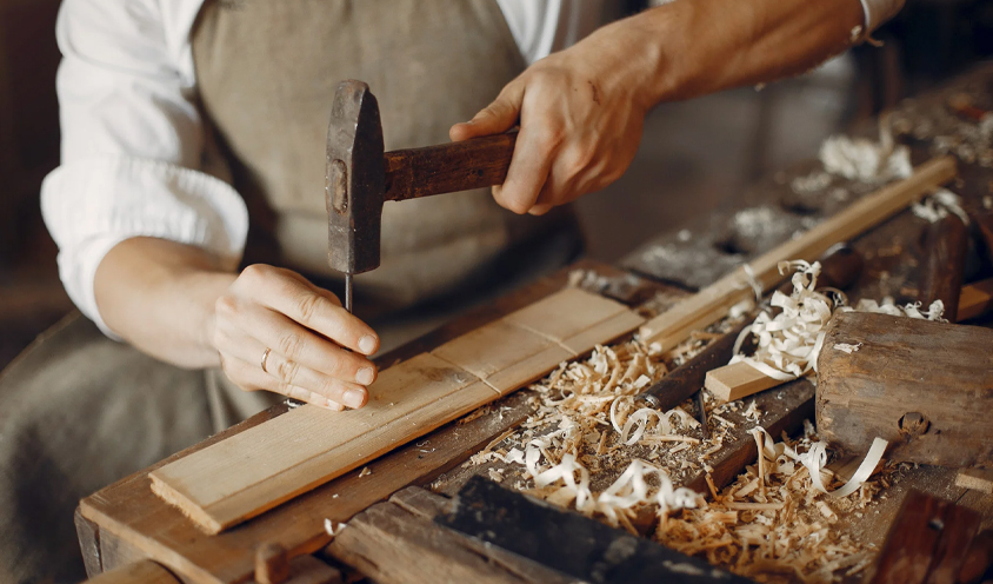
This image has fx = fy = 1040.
Could you check if the small wood block located at (738, 382) is closer to the camera than 30 cm? (yes/no)
Answer:
no
From where the camera sits, does the hammer lie nearer than the point at (194, 427)? (yes/no)
Answer:
yes
Is the point at (417, 304) further away from the camera than the wooden plank located at (387, 410)? (yes/no)
Answer:
yes
Estimate depth: the hammer head located at (353, 179). Answer in a sentence.
Answer:
The z-distance from the camera to the hammer head located at (353, 179) is 66.8 cm.
Please compute the straight-line distance between the hammer located at (388, 177) and the hammer head located at (353, 179). Answer in a sentence.
Answer:
Going straight from the hammer located at (388, 177) to the hammer head located at (353, 179) covers 3.7 cm.
